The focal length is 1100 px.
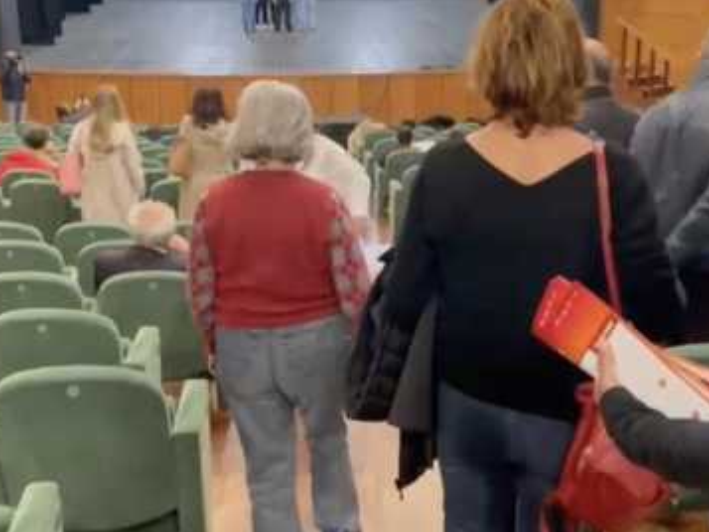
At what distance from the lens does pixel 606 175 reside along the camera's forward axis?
6.26 feet

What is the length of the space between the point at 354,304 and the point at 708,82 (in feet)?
4.84

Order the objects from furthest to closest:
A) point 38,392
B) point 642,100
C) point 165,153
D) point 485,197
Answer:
1. point 642,100
2. point 165,153
3. point 38,392
4. point 485,197

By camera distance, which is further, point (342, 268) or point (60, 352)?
point (60, 352)

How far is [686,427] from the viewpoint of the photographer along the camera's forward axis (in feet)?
4.40

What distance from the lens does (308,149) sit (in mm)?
2650

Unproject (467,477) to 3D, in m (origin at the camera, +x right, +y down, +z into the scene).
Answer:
(0.22, 0.41, 2.12)

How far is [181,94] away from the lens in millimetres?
14403

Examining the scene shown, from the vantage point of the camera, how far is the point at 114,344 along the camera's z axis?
3.12 meters

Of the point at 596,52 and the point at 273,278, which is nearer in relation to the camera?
the point at 273,278

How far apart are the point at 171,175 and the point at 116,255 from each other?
2.18 m

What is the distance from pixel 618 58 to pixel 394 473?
12.3 m

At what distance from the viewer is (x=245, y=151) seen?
8.54 ft

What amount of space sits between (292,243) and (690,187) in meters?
1.42

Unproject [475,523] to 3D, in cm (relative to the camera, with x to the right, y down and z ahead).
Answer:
(24, 50, 214)

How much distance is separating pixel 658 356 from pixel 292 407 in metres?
1.40

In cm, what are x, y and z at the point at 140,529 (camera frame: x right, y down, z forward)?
(-54, 67, 282)

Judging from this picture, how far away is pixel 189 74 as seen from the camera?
14522 mm

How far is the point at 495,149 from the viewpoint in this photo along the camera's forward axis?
6.40 feet

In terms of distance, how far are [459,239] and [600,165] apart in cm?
28

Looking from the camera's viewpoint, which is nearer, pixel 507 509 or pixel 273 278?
pixel 507 509

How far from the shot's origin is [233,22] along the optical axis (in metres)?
21.8

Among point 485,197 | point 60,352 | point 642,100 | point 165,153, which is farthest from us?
point 642,100
